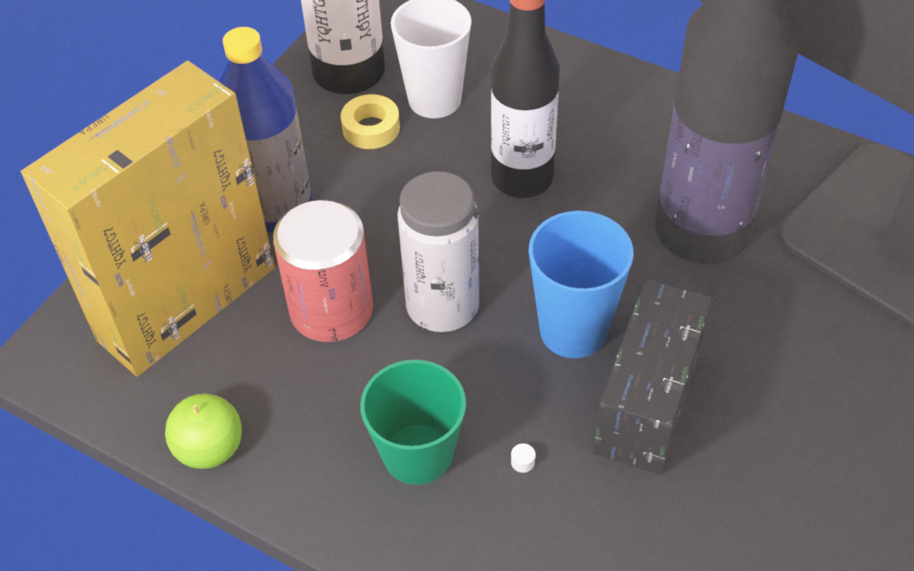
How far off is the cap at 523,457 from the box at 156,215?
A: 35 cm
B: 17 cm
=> A
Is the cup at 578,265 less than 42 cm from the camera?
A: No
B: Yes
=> A
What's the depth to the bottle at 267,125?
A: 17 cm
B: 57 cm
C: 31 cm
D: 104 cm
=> D
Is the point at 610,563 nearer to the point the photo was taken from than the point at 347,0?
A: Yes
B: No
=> A
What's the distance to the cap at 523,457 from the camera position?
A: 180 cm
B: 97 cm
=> B
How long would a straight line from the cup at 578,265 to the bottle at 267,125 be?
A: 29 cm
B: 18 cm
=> A
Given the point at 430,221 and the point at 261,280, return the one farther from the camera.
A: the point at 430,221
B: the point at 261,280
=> B
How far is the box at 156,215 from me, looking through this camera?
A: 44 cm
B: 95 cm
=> B
